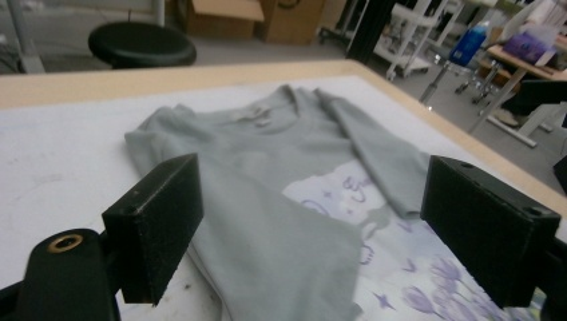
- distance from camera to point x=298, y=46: 2.6 meters.
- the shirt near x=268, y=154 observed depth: 0.3 meters.
